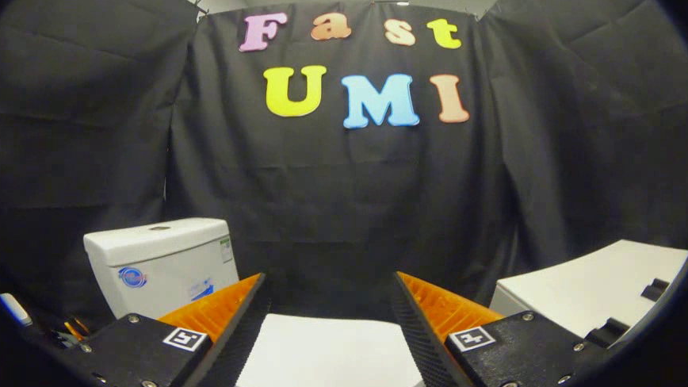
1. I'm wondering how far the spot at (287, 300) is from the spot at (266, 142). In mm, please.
The distance of the spot at (266, 142) from the spot at (287, 300) is about 835 mm.
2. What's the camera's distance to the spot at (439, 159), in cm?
The camera is separated from the spot at (439, 159) by 110.0 cm.
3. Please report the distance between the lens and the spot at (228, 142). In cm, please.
The spot at (228, 142) lies at roughly 111.4 cm from the camera.
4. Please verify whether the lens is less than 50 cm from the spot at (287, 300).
No.
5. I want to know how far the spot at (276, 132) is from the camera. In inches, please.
In camera coordinates, the spot at (276, 132) has a depth of 44.2 in.
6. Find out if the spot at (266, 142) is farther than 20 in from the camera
Yes.
